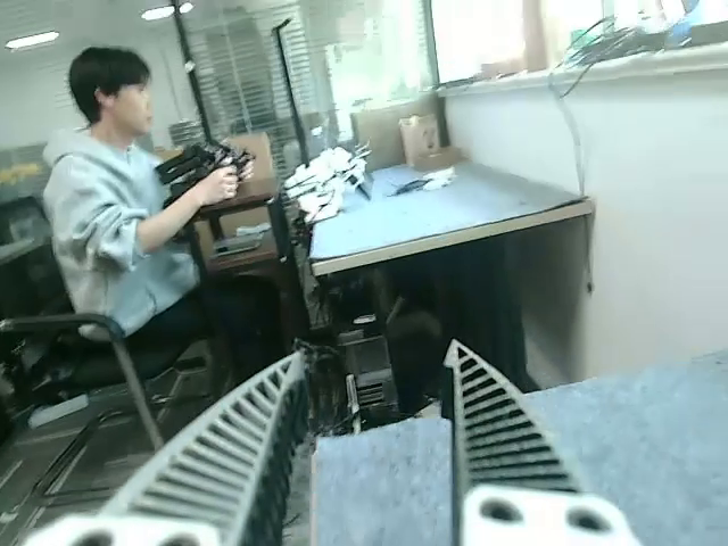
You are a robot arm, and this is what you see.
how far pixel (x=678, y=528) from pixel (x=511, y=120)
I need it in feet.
Close to 4.2 ft.

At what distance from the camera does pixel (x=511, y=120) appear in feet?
4.8 ft or so.

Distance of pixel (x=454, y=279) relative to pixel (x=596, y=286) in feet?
Roughly 1.1 ft.

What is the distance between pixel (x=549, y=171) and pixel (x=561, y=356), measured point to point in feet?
Close to 1.7 ft.

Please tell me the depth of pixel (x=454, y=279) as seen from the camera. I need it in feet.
About 4.4 ft.

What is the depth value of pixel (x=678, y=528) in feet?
The depth is 1.1 ft.

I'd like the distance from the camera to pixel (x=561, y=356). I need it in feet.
4.7 ft or so.

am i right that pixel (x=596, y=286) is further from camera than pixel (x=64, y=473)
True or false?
False.

